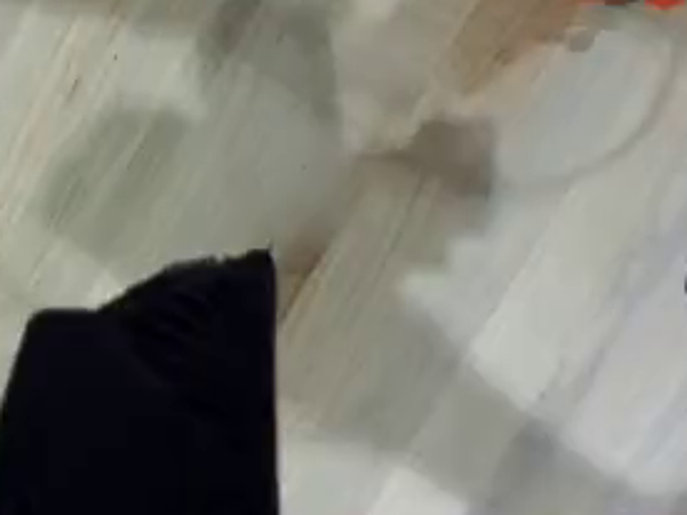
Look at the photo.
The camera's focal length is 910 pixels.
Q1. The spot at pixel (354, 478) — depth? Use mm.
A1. 478 millimetres

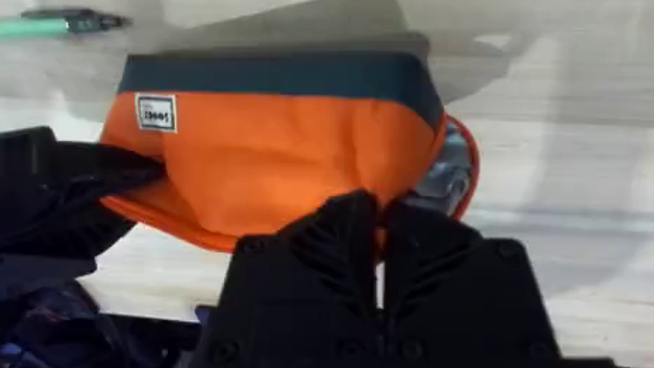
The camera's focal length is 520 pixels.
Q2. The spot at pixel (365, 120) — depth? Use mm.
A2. 227 millimetres

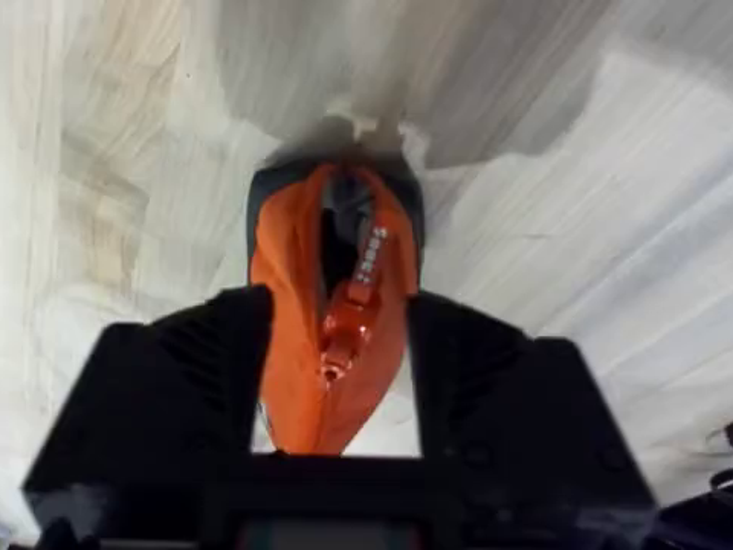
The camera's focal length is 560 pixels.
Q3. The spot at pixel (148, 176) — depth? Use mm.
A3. 267 millimetres

